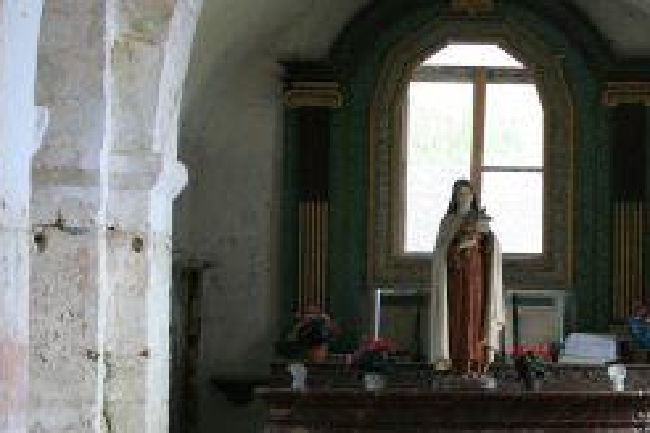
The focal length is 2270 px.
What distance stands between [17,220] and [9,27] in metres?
0.85

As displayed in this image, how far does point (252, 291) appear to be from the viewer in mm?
20442

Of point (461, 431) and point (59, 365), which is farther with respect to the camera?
point (461, 431)

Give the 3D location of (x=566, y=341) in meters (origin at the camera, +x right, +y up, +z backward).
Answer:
(1.96, -1.02, -18.36)

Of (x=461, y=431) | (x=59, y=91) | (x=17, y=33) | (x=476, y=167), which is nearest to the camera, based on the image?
(x=17, y=33)

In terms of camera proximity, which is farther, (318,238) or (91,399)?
(318,238)

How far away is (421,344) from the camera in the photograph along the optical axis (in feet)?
65.2

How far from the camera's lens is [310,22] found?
20468mm

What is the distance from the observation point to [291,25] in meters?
20.5

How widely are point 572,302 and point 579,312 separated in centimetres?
12

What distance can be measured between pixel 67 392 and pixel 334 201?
754 centimetres

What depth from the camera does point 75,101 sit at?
12.9m

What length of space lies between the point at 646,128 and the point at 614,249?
1123 mm

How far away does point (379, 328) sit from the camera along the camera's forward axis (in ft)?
65.4

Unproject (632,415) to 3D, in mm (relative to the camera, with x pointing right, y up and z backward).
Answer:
(2349, -1522, -17243)

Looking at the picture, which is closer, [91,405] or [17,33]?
[17,33]

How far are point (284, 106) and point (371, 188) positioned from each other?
42.7 inches

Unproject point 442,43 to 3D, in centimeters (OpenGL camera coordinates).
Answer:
(105, 154, -2033)

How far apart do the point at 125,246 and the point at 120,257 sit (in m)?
0.07

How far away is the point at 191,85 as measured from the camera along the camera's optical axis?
18935mm

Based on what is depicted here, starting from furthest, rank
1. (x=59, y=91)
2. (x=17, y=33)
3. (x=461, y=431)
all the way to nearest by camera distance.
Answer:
(x=461, y=431), (x=59, y=91), (x=17, y=33)

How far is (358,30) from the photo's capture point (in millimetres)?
20290

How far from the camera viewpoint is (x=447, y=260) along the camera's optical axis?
1769 centimetres
